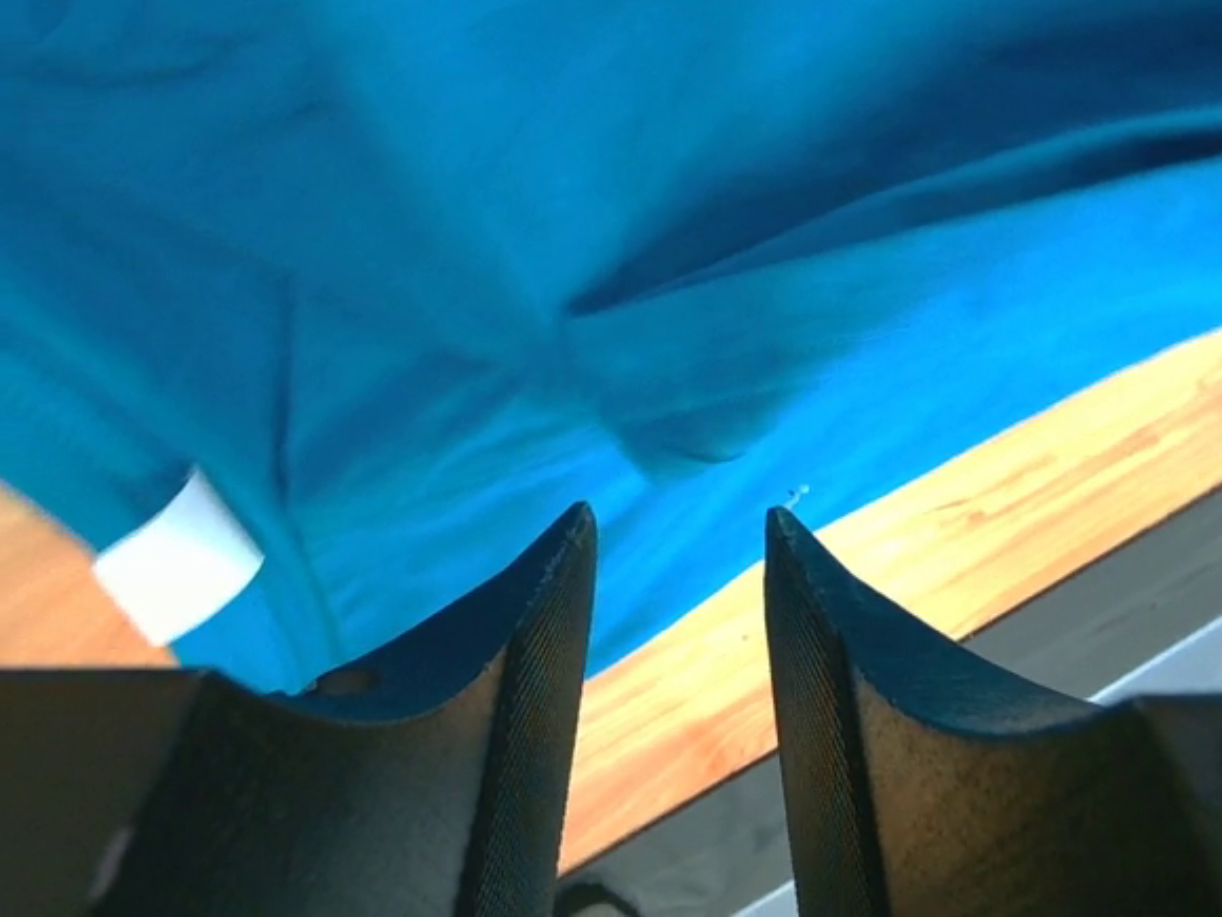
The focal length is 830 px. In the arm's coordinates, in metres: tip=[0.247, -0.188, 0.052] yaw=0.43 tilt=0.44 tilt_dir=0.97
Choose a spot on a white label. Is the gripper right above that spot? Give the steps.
White label: pixel (180, 568)
Where the gripper would land: (631, 446)
Gap right in the picture ≈ -0.086 m
Gap up in the picture ≈ -0.005 m
Picture right, in the arm's axes = (cos(yaw), sin(yaw)) = (cos(0.43), sin(0.43)) = (0.909, 0.417)
Picture up, in the arm's axes = (-sin(yaw), cos(yaw)) = (-0.417, 0.909)
Move = gap right * picture right + gap up * picture up = -0.086 * (0.909, 0.417) + (-0.005) * (-0.417, 0.909) = (-0.076, -0.040) m
Target = tip + move = (0.247, -0.188) + (-0.076, -0.040) = (0.171, -0.228) m
Length of the move = sqrt((-0.076)^2 + (-0.040)^2) = 0.086 m
Lined up (within 0.02 m)? 0.086 >= 0.02, so no
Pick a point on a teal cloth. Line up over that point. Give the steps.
Teal cloth: pixel (439, 226)
Where the gripper would land: (631, 446)
Gap right in the picture ≈ -0.029 m
Gap up in the picture ≈ 0.049 m
Picture right, in the arm's axes = (cos(yaw), sin(yaw)) = (cos(0.43), sin(0.43)) = (0.909, 0.417)
Picture up, in the arm's axes = (-sin(yaw), cos(yaw)) = (-0.417, 0.909)
Move = gap right * picture right + gap up * picture up = -0.029 * (0.909, 0.417) + 0.049 * (-0.417, 0.909) = (-0.047, 0.032) m
Target = tip + move = (0.247, -0.188) + (-0.047, 0.032) = (0.200, -0.156) m
Length of the move = sqrt((-0.047)^2 + 0.032^2) = 0.057 m
Already lined up (within 0.02 m)? 0.057 >= 0.02, so no
